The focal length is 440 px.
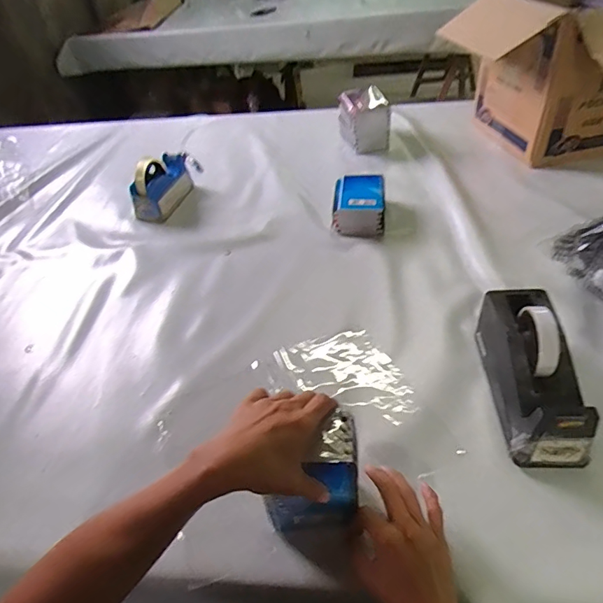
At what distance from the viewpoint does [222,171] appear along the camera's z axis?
109.1 cm

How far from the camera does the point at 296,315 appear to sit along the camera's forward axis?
705 millimetres

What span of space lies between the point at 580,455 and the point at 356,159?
82.4 cm

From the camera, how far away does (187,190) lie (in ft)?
3.32

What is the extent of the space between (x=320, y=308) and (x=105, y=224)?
570 millimetres

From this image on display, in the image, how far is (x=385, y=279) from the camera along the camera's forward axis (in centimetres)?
75.9

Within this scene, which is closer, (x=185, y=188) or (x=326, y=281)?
(x=326, y=281)

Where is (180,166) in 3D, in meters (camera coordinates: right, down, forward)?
(-0.274, -0.304, 1.000)

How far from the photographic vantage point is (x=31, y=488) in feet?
1.74

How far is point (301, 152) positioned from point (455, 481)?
886mm

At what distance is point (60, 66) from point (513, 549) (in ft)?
8.09

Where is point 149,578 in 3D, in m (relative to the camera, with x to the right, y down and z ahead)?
(-0.151, 0.274, 0.438)

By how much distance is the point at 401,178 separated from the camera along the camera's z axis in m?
1.02

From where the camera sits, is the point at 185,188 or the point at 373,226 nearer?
the point at 373,226

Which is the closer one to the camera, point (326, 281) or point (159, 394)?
point (159, 394)

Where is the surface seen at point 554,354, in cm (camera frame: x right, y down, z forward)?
(27.9, 5.8, 48.8)

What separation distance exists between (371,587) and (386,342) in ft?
1.07

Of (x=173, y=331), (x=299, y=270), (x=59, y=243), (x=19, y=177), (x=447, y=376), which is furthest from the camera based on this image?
(x=19, y=177)

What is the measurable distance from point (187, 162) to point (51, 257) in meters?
0.40

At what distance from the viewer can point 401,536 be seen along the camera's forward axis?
1.289ft

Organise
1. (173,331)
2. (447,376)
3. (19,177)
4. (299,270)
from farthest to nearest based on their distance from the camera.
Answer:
(19,177) → (299,270) → (173,331) → (447,376)

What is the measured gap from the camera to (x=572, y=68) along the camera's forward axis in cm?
81.5

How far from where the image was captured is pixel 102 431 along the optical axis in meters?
0.58
